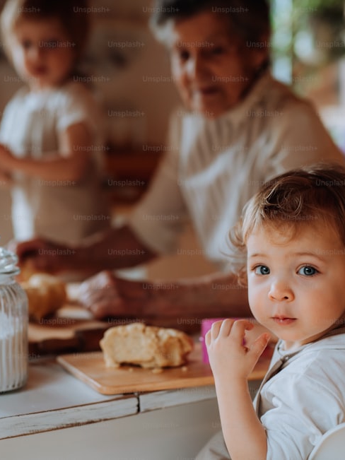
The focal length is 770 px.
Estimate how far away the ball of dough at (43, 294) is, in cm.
128.4
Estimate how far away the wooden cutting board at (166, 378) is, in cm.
96.3
